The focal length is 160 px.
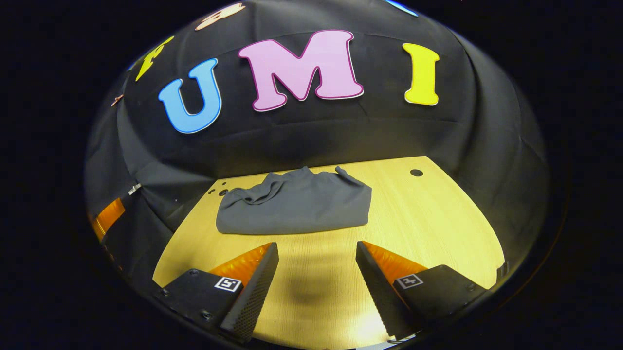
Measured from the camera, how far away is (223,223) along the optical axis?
0.428 metres

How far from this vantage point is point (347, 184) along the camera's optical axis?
533 mm

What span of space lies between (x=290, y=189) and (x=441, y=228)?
53.3cm

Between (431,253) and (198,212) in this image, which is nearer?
(431,253)

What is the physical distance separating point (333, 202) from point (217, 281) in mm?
420

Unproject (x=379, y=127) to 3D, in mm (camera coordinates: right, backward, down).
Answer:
(253, -524, -221)

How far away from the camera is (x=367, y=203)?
44.5 cm

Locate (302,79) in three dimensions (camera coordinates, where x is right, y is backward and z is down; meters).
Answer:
(-0.032, -0.380, -0.340)

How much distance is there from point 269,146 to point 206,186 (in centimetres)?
47.7

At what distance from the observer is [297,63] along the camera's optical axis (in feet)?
1.114

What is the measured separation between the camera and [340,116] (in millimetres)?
494

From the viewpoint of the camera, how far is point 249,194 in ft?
1.890

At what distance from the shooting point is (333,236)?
1.230 feet

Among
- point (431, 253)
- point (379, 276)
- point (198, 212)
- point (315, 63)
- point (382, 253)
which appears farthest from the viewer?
point (198, 212)

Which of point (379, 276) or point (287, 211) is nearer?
point (379, 276)

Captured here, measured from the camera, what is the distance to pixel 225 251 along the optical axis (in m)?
0.362

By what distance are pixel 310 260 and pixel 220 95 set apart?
625mm

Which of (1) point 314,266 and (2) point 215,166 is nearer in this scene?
(1) point 314,266

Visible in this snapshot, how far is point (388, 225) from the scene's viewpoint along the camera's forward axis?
37.0 centimetres

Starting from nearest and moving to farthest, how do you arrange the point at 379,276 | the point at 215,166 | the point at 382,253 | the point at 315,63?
the point at 379,276, the point at 382,253, the point at 315,63, the point at 215,166

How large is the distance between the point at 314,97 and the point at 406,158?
1.722ft

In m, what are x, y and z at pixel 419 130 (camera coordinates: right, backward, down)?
(0.451, -0.519, -0.236)

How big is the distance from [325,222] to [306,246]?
90mm
